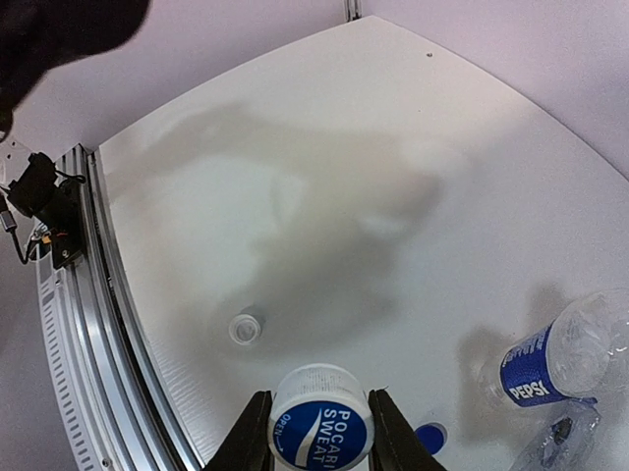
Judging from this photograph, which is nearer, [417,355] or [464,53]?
[417,355]

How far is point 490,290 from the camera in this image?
1.072 feet

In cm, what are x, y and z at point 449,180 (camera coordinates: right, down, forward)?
(17.4, -7.0, 40.9)

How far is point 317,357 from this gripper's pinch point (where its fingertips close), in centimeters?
23.6

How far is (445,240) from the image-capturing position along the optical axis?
1.201ft

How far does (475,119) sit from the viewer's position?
0.47 metres

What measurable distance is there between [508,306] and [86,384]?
503mm

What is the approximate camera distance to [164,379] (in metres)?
0.32

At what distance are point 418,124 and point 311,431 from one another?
18.75 inches

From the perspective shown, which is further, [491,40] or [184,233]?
[491,40]

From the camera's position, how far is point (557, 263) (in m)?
0.33

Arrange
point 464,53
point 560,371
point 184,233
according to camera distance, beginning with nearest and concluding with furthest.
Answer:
point 560,371
point 184,233
point 464,53

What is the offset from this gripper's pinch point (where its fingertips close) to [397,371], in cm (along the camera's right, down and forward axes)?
(7.8, 8.0, 20.7)

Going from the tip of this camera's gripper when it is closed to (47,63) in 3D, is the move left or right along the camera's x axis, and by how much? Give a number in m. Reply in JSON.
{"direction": "left", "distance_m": 0.112}

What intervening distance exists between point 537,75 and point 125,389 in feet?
2.49

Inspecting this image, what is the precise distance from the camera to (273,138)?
490mm

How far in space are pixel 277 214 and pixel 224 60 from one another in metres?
0.47

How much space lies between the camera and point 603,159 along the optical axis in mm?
396

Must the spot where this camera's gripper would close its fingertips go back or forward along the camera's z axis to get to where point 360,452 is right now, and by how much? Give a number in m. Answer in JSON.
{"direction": "back", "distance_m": 0.019}

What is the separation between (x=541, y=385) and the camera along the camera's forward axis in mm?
165

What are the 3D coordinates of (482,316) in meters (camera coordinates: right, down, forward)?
(0.174, 0.086, 0.314)

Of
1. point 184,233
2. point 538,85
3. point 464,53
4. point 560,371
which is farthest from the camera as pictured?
point 464,53

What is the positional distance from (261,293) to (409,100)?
379 millimetres

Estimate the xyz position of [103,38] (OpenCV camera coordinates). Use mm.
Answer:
(-82, -76, 96)

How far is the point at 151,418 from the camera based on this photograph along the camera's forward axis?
0.30 meters

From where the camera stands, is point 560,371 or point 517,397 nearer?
point 560,371

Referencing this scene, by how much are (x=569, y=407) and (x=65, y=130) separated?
0.93 m
